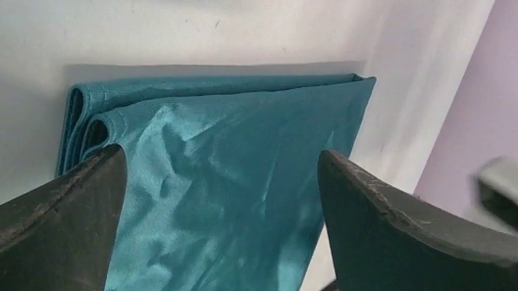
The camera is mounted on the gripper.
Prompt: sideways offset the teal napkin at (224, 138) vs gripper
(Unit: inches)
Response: Right 0.1 inches.

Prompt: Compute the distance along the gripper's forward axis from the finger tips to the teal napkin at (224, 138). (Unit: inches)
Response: 1.3 inches.

